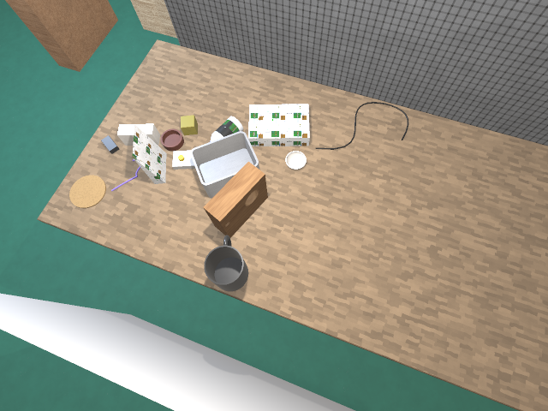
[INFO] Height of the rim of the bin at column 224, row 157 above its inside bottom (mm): 79 mm
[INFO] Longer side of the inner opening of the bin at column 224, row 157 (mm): 145 mm
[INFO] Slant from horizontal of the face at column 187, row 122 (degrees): 1 degree
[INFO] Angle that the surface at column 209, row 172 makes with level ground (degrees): 0 degrees
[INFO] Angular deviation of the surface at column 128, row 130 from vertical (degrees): 88 degrees
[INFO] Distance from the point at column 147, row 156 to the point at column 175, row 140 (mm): 138 mm
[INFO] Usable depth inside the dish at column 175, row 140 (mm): 19 mm
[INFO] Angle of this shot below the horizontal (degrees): 68 degrees
